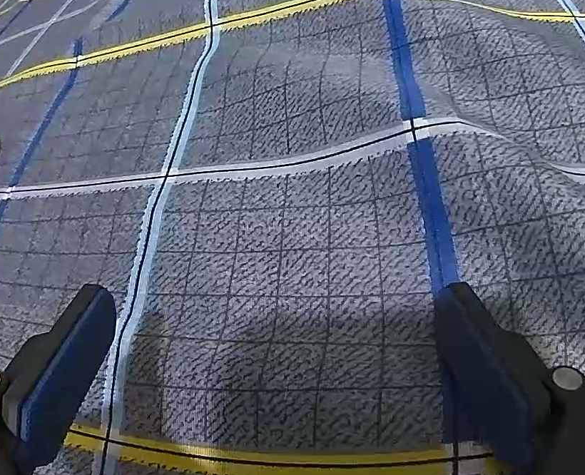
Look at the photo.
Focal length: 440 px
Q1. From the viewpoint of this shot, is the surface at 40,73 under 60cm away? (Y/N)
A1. Y

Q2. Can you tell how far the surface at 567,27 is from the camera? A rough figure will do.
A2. 17cm

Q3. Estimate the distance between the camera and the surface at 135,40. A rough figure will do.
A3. 24cm

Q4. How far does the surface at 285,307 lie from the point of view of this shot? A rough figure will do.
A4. 13cm

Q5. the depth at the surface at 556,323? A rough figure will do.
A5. 11cm

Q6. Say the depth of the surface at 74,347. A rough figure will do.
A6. 9cm

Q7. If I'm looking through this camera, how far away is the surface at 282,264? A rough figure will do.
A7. 14cm

